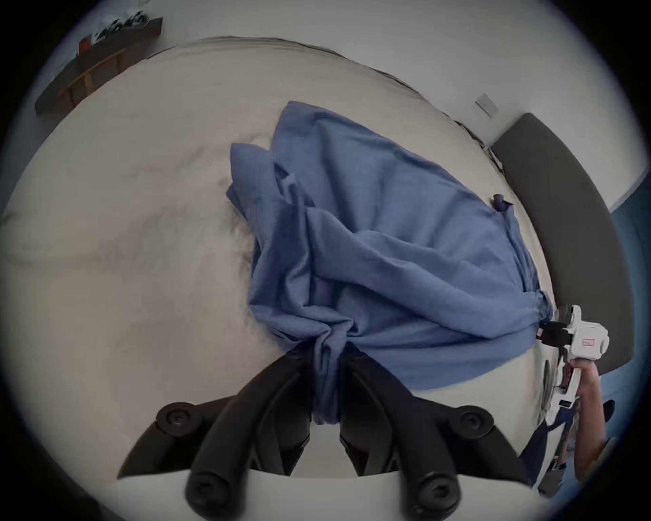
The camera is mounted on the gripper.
(1) How much distance separates the camera from the spot at column 471, row 143, in mm?
Solution: 637 mm
(2) Check: the spot at column 409, row 120 nearer than 200 mm to camera?
Solution: No
(3) Find out if the spot at column 317, row 91 is farther than 500 mm from the camera
Solution: No
(4) What's the camera's distance to the spot at column 420, row 129, in mm?
Solution: 341 mm
